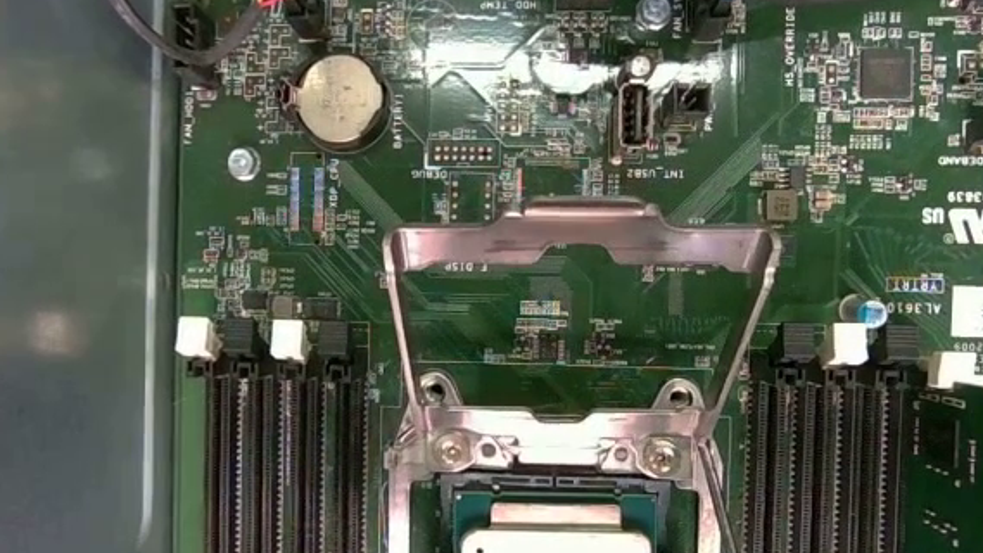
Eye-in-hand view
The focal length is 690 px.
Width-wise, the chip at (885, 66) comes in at 1.1 cm.
